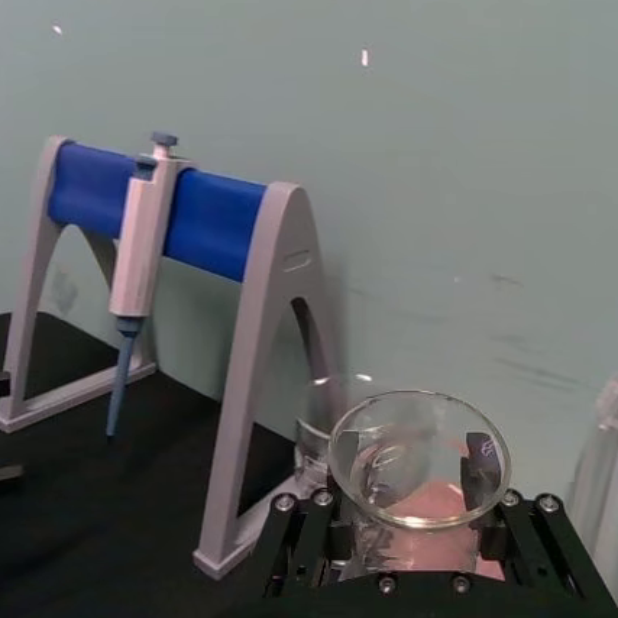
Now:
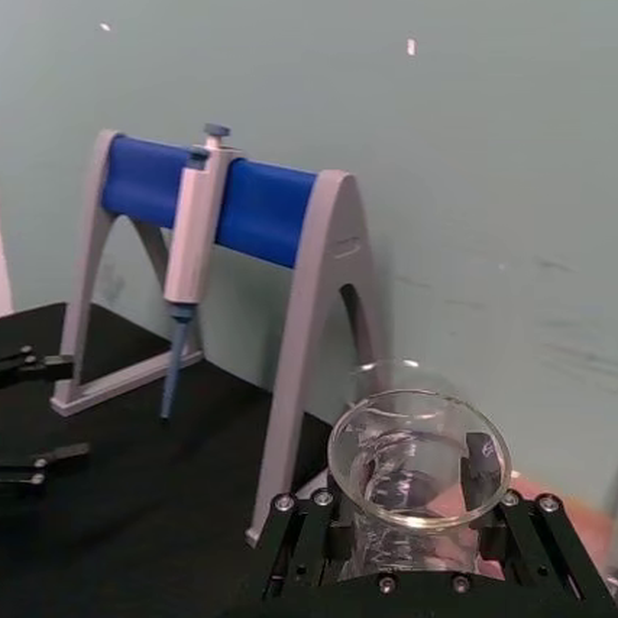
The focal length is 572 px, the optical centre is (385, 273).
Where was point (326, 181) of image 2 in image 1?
[275, 193]
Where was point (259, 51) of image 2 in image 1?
[214, 59]
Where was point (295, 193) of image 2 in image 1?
[244, 204]
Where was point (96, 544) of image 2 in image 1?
[29, 570]
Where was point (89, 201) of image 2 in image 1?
[35, 210]
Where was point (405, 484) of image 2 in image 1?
hidden
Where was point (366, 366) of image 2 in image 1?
[319, 381]
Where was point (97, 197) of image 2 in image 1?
[44, 205]
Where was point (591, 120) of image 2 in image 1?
[540, 137]
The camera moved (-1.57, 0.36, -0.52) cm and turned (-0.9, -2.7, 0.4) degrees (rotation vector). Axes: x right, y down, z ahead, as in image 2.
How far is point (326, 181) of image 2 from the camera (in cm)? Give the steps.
In image 1: (275, 193)
Lens distortion: small
Without the rotation = (275, 193) rotated by (0.9, 2.7, -0.4) degrees = (302, 185)
Shift in x = 302 - 326 = -24 px
Pixels from centre = 302 - 385 = -83 px
Depth = (focal length * move right - pixels from centre * move ahead) / shift = (572 * (-1.57) - (-83) * (-0.52)) / (-24) = (-898.04 - 43.16) / (-24) = -941.2 / (-24) = 39.2 cm
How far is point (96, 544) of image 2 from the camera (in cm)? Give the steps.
In image 1: (29, 570)
Lens distortion: small
Without the rotation = (29, 570) rotated by (0.9, 2.7, -0.4) degrees = (70, 553)
Shift in x = 70 - 96 = -26 px
Pixels from centre = 70 - 385 = -315 px
Depth = (focal length * move right - pixels from centre * move ahead) / shift = (572 * (-1.57) - (-315) * (-0.52)) / (-26) = (-898.04 - 163.8) / (-26) = -1061.84 / (-26) = 40.8 cm
